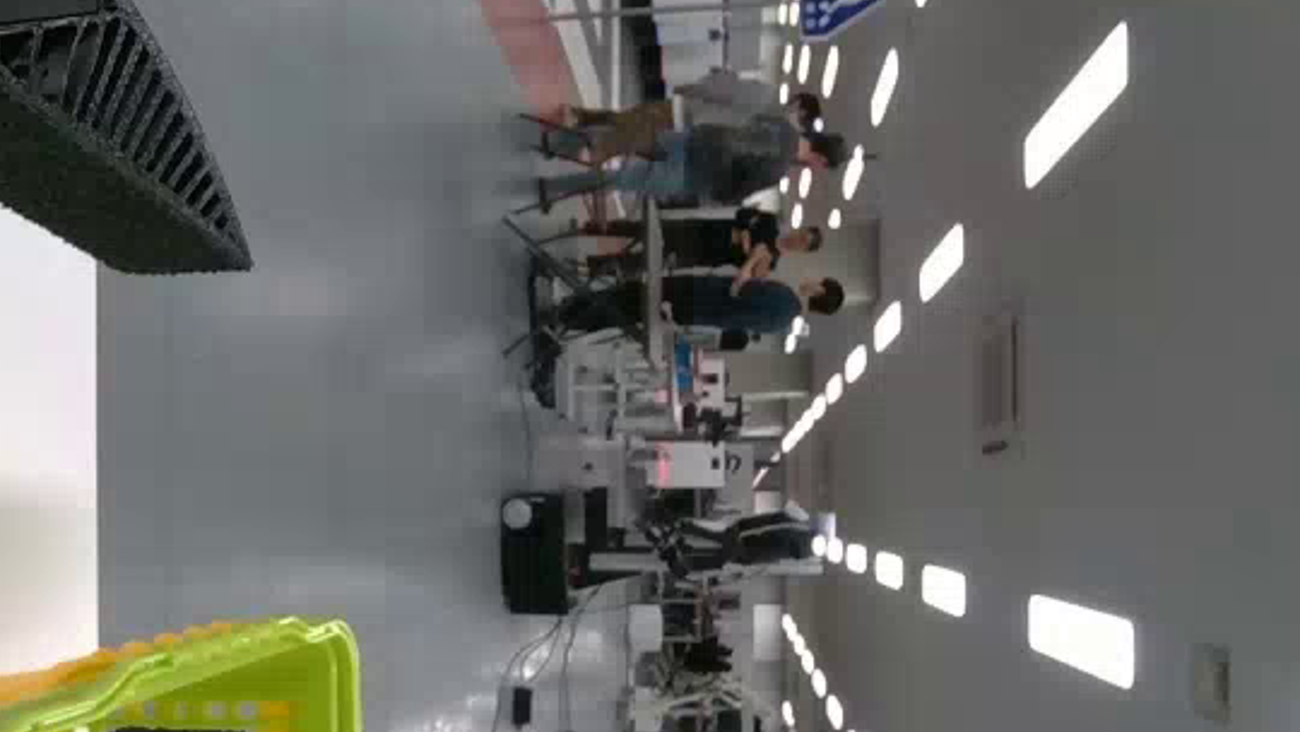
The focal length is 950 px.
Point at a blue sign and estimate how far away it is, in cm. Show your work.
Position in the image: (836, 1)
Opposite edges: (802, 1), (882, 1)
Size in the image = 882 - 802 = 80 px
True size: about 45.2 cm
Depth = focal length * true size / size in the image = 950 * 45.2 / 80 = 536.8 cm
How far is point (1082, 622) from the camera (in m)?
4.20
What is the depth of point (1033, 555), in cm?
486.7
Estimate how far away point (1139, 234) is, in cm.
369.9
